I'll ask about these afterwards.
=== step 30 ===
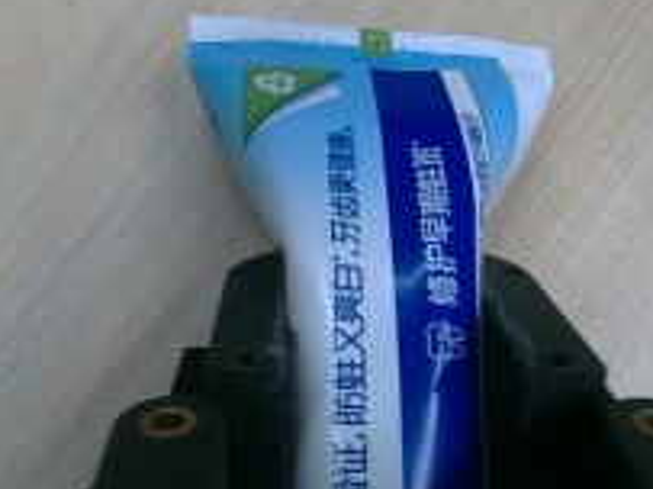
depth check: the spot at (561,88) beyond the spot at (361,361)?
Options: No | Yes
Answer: Yes
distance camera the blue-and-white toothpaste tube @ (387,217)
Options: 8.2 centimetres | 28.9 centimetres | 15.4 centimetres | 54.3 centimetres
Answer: 8.2 centimetres
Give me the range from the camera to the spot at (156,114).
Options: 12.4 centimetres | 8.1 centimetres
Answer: 12.4 centimetres
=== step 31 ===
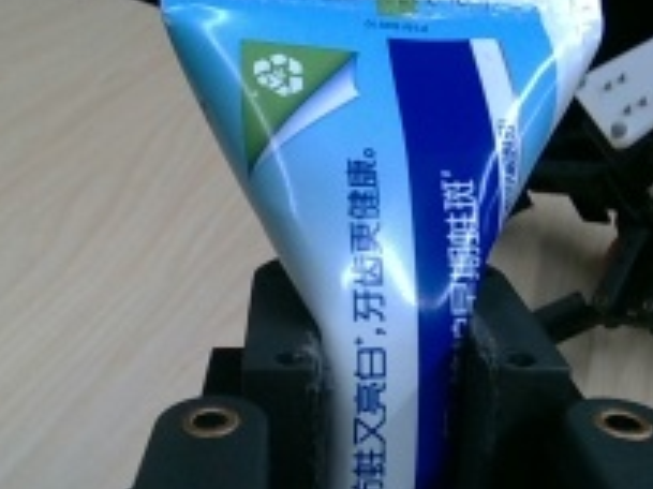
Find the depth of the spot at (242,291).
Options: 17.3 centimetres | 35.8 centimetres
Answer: 35.8 centimetres
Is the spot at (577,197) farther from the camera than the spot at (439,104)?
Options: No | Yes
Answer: Yes
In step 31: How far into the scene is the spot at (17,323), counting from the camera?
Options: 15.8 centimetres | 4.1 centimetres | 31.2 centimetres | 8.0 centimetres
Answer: 31.2 centimetres
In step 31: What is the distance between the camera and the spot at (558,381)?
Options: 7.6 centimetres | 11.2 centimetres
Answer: 7.6 centimetres
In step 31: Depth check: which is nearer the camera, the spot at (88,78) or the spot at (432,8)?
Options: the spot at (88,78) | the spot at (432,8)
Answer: the spot at (432,8)
